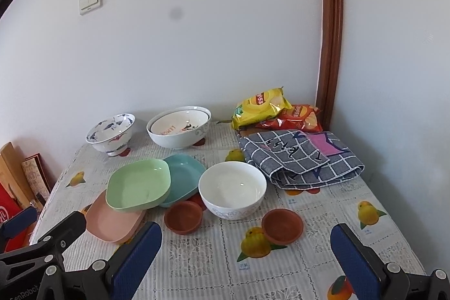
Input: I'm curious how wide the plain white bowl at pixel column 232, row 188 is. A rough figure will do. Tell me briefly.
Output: The plain white bowl at pixel column 232, row 188: about 5 inches.
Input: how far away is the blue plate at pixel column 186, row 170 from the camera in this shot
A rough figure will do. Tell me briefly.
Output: About 18 inches from the camera.
